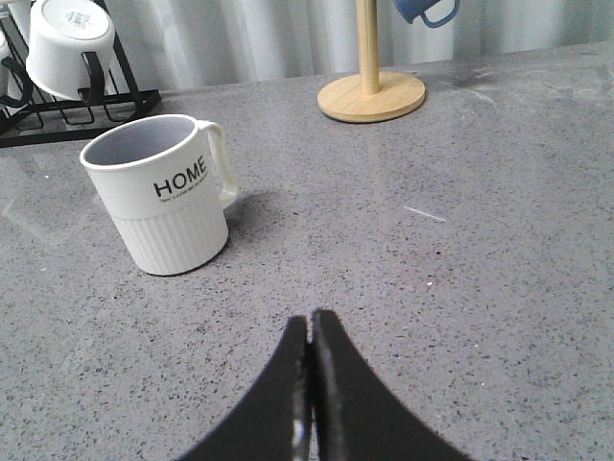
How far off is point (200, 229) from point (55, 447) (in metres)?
0.16

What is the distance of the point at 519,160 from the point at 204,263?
281mm

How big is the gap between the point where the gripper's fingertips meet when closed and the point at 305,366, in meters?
0.03

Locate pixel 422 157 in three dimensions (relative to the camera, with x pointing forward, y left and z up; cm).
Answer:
(44.2, -11.1, 5.7)

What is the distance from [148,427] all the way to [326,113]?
0.39 metres

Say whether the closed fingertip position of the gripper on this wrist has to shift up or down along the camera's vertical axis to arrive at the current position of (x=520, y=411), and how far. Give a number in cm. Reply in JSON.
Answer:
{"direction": "down", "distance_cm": 6.0}

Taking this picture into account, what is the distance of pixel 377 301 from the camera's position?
0.987ft

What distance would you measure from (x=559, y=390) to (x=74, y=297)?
31.9 centimetres

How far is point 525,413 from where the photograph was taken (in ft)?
0.74

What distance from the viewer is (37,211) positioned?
47.2cm

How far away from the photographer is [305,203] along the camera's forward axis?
0.41 m

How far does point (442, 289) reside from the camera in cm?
30.1

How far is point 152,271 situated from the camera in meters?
0.35

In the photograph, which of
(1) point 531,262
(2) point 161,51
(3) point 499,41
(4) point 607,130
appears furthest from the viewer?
(2) point 161,51

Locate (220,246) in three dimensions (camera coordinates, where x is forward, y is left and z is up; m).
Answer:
(0.367, 0.065, -0.021)

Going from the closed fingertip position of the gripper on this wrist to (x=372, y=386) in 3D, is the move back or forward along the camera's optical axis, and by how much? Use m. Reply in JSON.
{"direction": "back", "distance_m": 0.036}

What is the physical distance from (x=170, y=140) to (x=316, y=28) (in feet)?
1.36

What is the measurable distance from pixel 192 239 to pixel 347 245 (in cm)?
11.4

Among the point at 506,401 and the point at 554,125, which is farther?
the point at 554,125

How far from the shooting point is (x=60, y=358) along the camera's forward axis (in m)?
0.30

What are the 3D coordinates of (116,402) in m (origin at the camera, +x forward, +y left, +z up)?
(0.268, 0.106, -0.103)

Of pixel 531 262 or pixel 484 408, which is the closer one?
pixel 484 408

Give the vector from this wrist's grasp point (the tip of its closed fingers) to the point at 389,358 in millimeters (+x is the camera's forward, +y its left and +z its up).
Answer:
(147, -45, -45)

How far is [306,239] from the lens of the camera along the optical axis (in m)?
0.37

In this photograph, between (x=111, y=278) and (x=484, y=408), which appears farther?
(x=111, y=278)

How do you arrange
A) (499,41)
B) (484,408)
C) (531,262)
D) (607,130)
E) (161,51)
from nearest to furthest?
1. (484,408)
2. (531,262)
3. (607,130)
4. (499,41)
5. (161,51)

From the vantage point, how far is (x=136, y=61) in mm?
756
